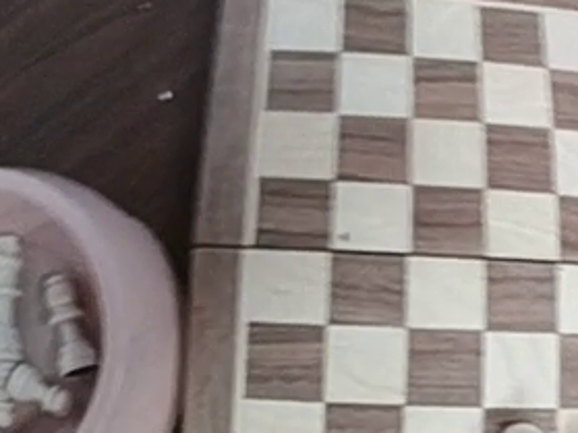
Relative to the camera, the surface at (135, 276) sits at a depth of 260 mm.
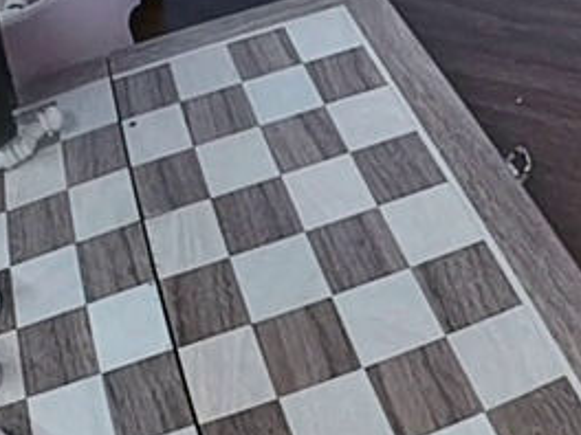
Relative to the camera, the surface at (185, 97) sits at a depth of 337 mm.
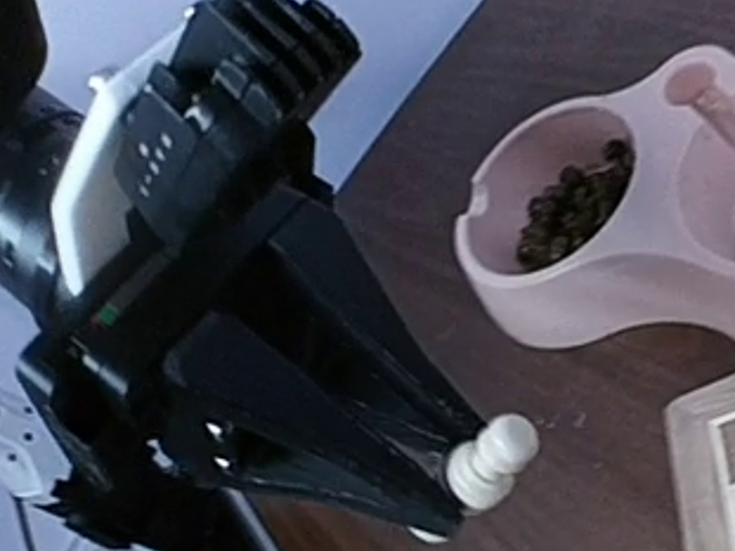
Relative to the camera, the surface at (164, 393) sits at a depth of 183 mm.
